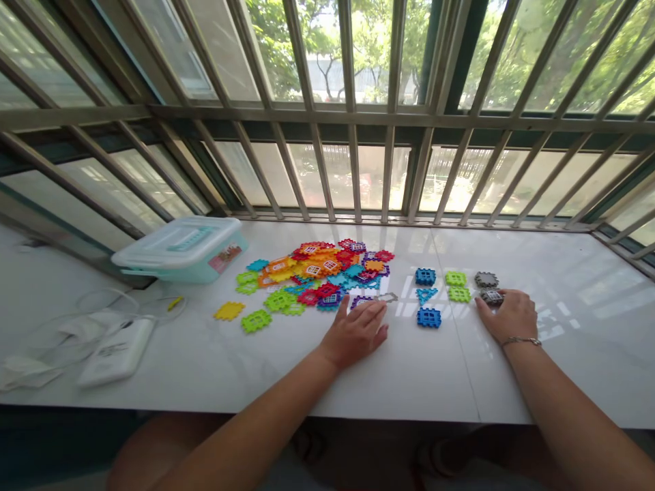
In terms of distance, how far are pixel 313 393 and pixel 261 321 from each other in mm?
228

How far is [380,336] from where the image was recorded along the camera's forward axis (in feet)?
1.284

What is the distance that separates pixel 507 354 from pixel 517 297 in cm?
15.5

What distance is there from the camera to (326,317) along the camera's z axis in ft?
1.649

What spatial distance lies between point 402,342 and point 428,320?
8.3 centimetres

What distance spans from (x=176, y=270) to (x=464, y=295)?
2.262 ft

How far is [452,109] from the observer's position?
48.0 centimetres

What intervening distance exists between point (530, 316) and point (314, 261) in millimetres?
546

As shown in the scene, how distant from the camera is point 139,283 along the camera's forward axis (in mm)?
687

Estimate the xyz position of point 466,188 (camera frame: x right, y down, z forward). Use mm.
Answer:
(3333, -1836, 4499)

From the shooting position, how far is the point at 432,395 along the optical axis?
332 millimetres

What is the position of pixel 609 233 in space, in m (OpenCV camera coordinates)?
(1.018, -0.060, 0.542)

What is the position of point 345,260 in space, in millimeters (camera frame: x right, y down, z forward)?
(56, 57, 629)

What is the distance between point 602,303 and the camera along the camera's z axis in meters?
0.574

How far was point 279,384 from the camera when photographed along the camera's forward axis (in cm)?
34.2

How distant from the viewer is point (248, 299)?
0.589 meters

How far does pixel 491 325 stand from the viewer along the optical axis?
37.8 cm

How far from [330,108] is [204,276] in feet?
2.070
